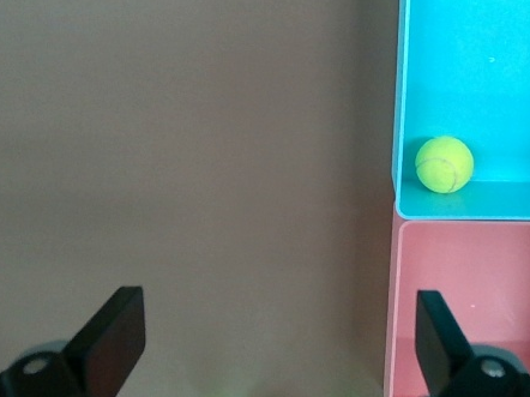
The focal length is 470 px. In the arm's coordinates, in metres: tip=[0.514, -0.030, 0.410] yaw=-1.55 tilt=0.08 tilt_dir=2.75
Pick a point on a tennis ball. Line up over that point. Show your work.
Tennis ball: pixel (444, 158)
Going straight down, the gripper lands at: (313, 117)
Error right in the image ≈ 0.147 m
Error up in the image ≈ -0.040 m
Image right, in the arm's axes = (cos(yaw), sin(yaw)) = (cos(-1.55), sin(-1.55)) = (0.021, -1.000)
Image up, in the arm's axes = (-sin(yaw), cos(yaw)) = (1.000, 0.021)
Move = error right × image right + error up × image up = 0.147 × (0.021, -1.000) + (-0.040) × (1.000, 0.021) = (-0.037, -0.148) m
Target = tip + move = (0.514, -0.030) + (-0.037, -0.148) = (0.477, -0.178) m
Length of the move = √((-0.037)² + (-0.148)²) = 0.153 m
Lined up before the move (within 0.02 m)? 0.153 ≥ 0.02, so no
